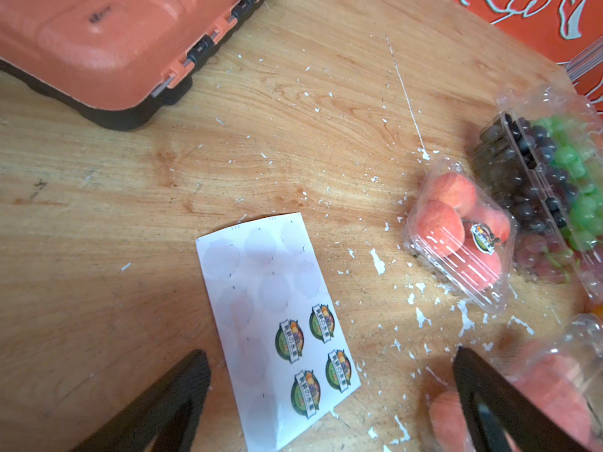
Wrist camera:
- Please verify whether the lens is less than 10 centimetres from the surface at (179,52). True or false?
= False
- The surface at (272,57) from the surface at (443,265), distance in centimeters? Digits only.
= 22.9
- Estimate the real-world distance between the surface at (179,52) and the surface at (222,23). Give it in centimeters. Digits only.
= 4.6
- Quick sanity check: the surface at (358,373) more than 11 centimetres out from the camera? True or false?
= True
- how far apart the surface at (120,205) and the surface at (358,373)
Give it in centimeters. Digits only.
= 17.7
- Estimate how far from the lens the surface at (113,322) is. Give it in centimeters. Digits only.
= 14.1
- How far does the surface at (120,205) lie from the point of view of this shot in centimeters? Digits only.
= 15.9
